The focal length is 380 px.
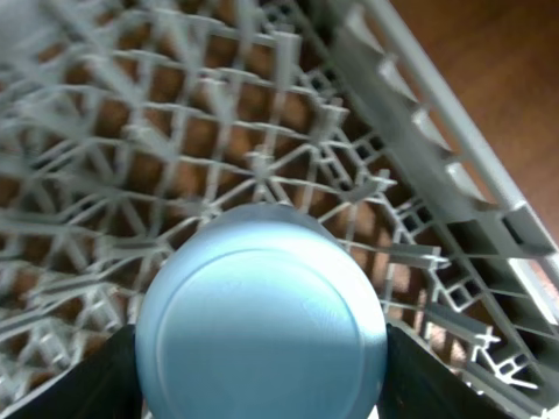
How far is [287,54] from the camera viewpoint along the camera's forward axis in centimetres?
24.9

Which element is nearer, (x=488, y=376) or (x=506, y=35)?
(x=488, y=376)

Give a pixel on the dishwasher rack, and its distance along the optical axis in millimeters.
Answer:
(448, 175), 254 millimeters

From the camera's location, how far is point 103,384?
0.230ft

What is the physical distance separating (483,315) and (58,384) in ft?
1.059

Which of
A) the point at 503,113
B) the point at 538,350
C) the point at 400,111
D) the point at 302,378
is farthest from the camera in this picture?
the point at 503,113

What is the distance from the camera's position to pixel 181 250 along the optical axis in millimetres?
85

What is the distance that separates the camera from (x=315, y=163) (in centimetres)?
30.0

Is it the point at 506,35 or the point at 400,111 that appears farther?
the point at 506,35

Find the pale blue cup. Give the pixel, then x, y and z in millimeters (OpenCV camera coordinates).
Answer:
[260,304], at (-4, 20, 81)

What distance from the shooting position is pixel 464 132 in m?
0.219

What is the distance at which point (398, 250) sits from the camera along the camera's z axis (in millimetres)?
262

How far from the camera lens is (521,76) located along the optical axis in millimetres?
327

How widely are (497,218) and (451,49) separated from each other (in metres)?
0.169

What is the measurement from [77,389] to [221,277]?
0.033 m

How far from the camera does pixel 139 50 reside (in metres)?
0.308

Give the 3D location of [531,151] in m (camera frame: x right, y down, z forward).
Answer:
(0.208, -0.048, 0.322)

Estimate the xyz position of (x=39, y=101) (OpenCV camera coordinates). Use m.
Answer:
(-0.202, -0.090, 0.303)
